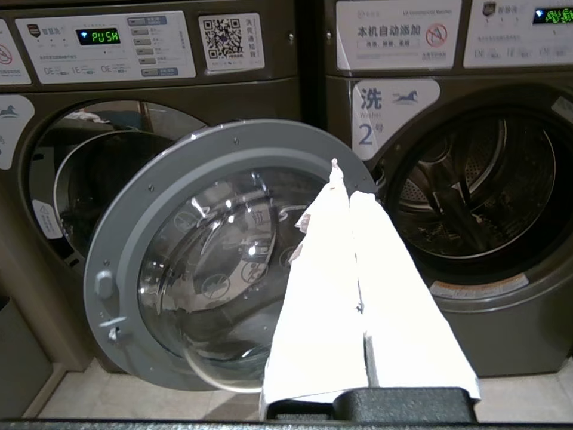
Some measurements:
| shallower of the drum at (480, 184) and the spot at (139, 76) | The spot at (139, 76) |
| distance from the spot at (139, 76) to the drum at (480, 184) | 106.4 cm |
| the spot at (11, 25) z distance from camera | 68.6 cm |
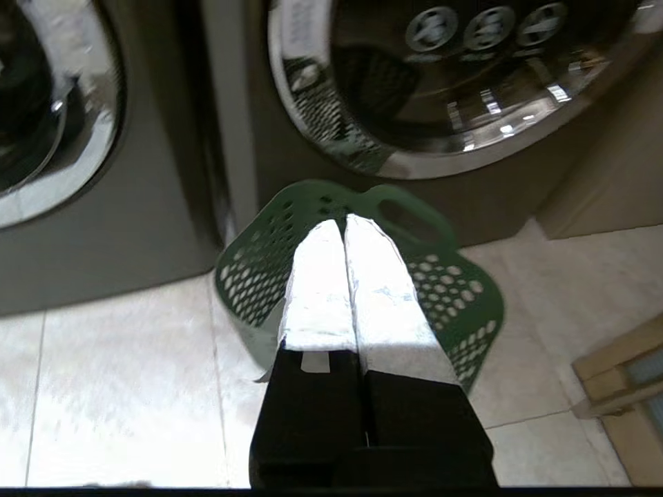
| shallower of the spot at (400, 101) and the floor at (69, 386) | The spot at (400, 101) |
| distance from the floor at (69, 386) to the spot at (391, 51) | 80.9 cm |
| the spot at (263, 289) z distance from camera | 82.9 cm |
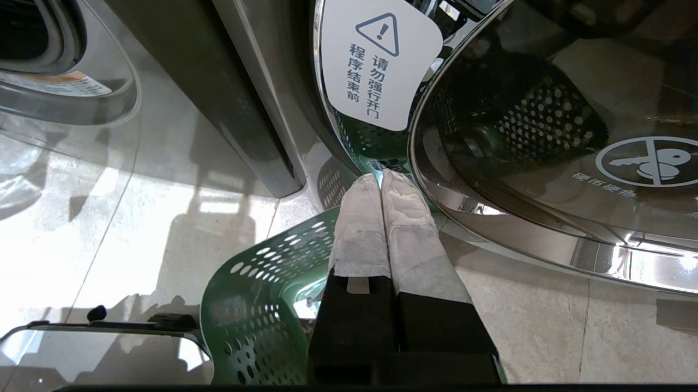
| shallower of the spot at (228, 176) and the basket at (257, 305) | The basket at (257, 305) |
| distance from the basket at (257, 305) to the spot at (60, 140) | 46.5 cm |
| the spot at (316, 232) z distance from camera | 48.4 cm |
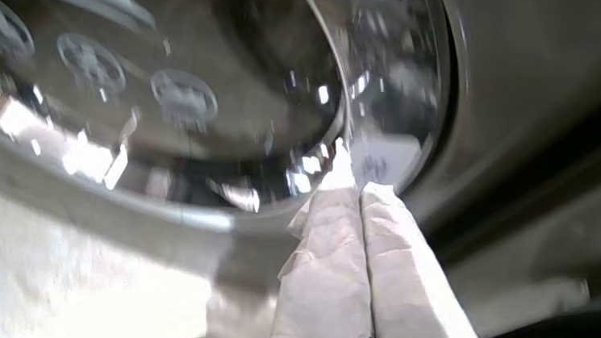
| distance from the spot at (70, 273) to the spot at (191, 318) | 22.0 cm |
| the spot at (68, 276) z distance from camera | 89.1 cm |
